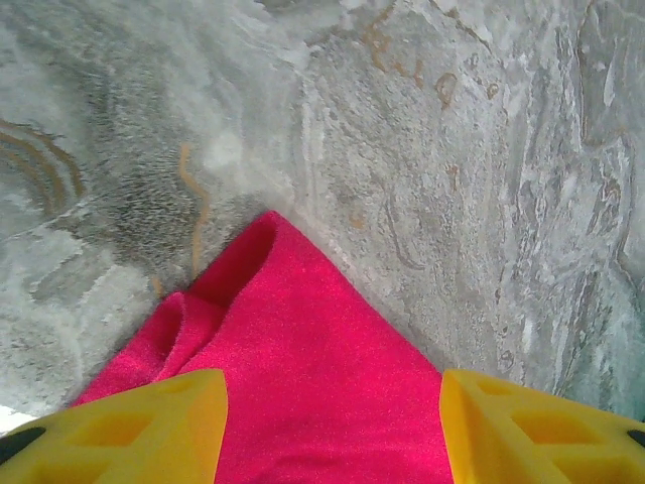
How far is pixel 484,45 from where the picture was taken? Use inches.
7 in
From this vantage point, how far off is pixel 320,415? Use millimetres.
184 mm
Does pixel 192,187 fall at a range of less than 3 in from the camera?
no
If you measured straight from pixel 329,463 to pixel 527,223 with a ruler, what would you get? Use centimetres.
18 cm
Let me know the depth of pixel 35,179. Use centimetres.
11 cm
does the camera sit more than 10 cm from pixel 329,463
yes
